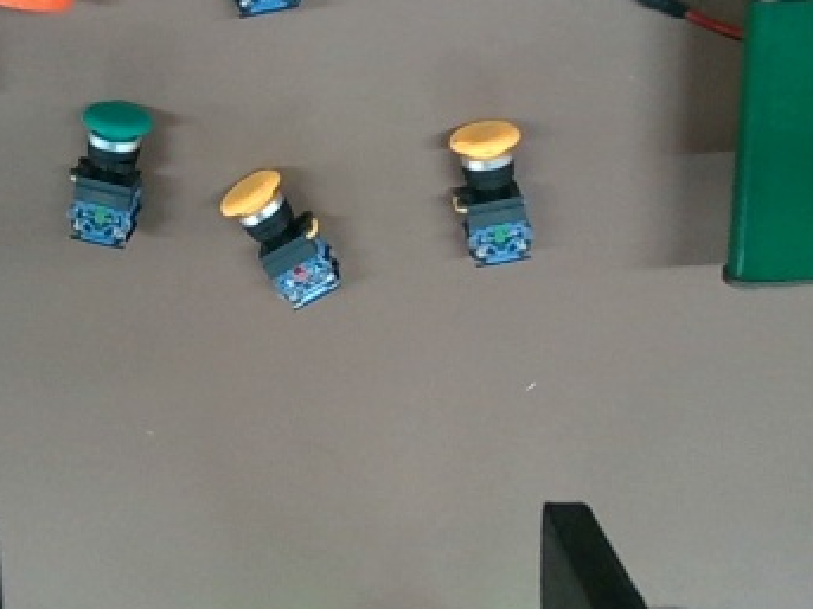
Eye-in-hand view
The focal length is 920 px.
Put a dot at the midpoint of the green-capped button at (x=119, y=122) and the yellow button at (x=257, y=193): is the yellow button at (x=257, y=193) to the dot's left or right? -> right
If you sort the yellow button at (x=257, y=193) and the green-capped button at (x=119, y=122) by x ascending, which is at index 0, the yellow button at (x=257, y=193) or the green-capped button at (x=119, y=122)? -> the green-capped button
